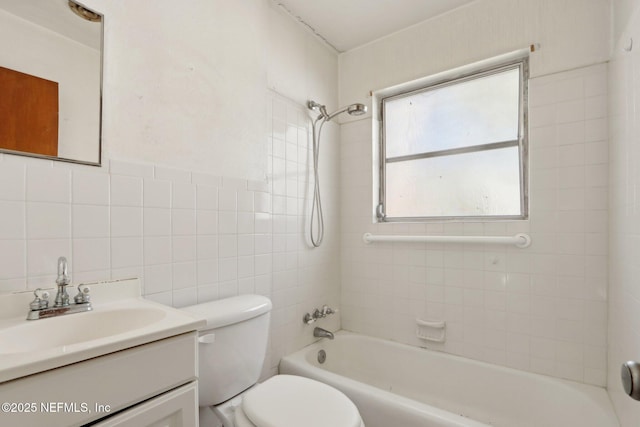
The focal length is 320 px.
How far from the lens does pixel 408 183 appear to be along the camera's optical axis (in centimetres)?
213

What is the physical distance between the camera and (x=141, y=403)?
2.47 ft

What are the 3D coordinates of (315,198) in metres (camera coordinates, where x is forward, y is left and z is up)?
(2.06, 0.03, 0.10)

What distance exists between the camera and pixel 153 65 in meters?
1.23

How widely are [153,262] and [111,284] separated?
0.16m

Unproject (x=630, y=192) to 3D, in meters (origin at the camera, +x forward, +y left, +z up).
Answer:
(1.13, -1.12, 0.08)

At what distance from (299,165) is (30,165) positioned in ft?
4.14

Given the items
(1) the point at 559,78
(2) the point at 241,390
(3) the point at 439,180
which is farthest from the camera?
(3) the point at 439,180

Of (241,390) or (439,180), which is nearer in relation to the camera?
(241,390)

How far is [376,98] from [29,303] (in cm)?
210

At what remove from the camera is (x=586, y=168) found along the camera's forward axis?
1.48 metres

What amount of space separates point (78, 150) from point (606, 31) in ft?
7.32

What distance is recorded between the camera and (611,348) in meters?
1.39

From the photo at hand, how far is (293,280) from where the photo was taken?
1.89 m

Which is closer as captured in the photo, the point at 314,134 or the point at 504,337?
the point at 504,337

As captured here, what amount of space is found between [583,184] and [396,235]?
98 cm

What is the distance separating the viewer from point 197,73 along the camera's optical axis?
1.38 metres

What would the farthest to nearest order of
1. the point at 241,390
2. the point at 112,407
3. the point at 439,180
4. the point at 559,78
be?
the point at 439,180 > the point at 559,78 > the point at 241,390 > the point at 112,407

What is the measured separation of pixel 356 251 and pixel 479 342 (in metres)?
0.91

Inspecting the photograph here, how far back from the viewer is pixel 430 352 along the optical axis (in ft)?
6.15

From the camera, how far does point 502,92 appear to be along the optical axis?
180cm

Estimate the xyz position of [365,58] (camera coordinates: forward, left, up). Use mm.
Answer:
(2205, -318, 1084)
